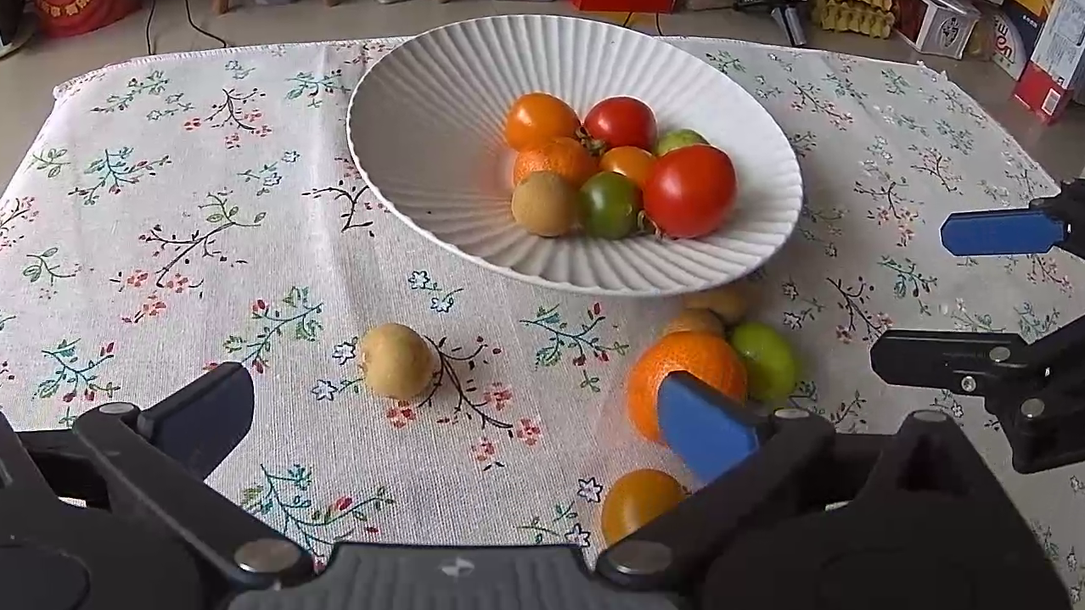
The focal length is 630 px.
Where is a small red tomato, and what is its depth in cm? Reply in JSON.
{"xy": [688, 195], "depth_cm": 23.1}
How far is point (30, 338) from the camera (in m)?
0.220
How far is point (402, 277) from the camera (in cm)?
26.0
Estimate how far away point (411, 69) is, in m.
0.313
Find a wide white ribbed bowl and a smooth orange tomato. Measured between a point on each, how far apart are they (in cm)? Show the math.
Wide white ribbed bowl: pixel (424, 114), depth ≈ 30.0 cm
Smooth orange tomato: pixel (538, 119), depth ≈ 29.4 cm
Offset in the image plane ≈ 5.4 cm
Depth offset = 30.0 - 29.4 = 0.6 cm
Distance = sqrt(offset in the image plane^2 + depth offset^2) = sqrt(5.4^2 + 0.6^2) = 5.4 cm
